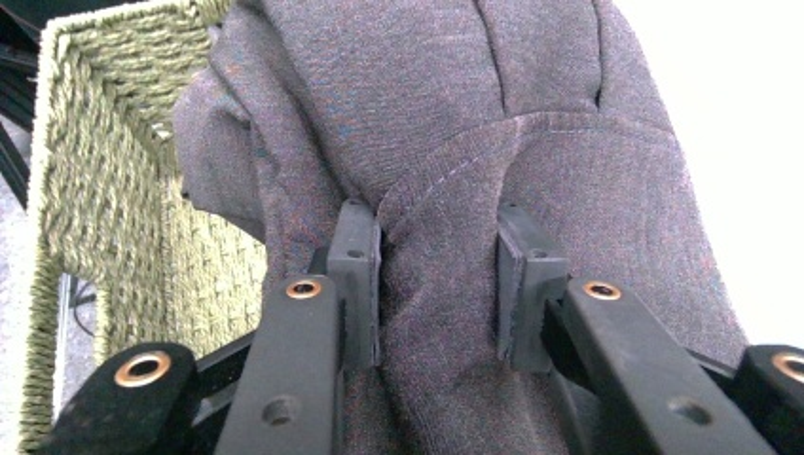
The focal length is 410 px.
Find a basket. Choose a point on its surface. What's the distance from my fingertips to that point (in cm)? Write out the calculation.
Where the fingertips would meet: at (420, 209), depth ≈ 10.8 cm
Basket: at (171, 264), depth ≈ 29.1 cm
Forward = object depth - fingertip depth = 29.1 - 10.8 = 18.3 cm
Right of the fingertips ≈ -16.9 cm
Down from the fingertips ≈ 3.1 cm
Straight-line distance = √(forward² + right² + down²) = √(18.3² + (-16.9)² + 3.1²) = 25.1 cm
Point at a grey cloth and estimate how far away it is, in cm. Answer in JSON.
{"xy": [437, 109], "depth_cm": 10.2}
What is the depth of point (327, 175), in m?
0.113
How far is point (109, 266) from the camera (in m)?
0.231
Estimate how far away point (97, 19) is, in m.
0.243
